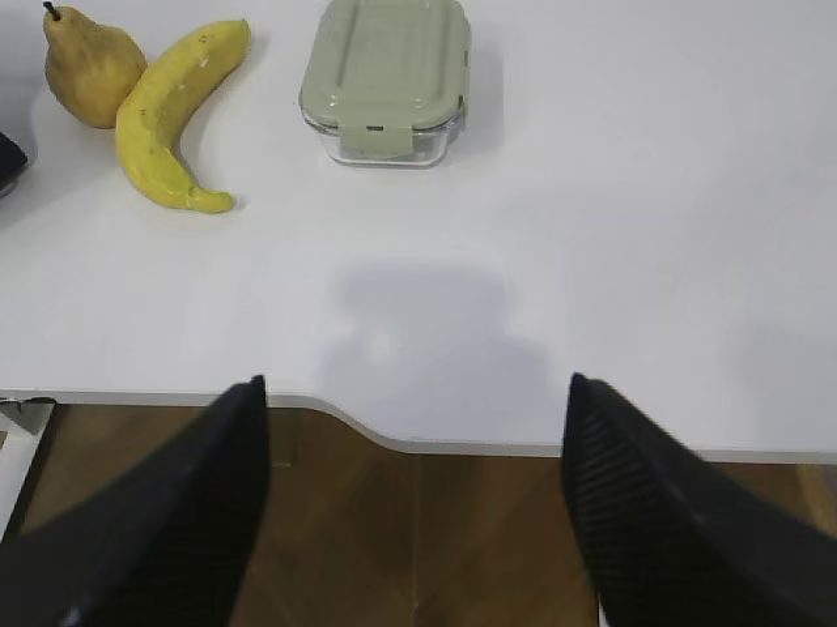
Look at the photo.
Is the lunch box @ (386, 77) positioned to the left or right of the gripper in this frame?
left
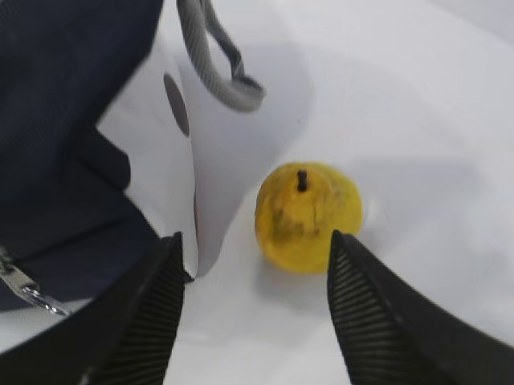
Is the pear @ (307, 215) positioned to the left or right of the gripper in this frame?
right
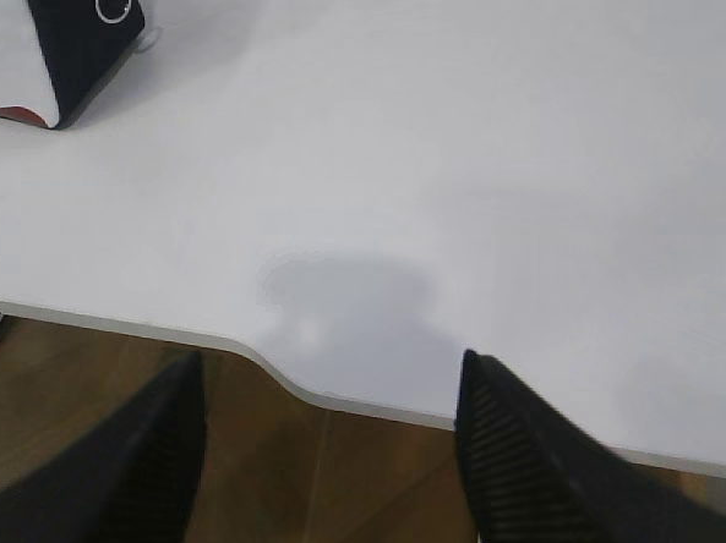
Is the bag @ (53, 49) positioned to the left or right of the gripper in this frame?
left
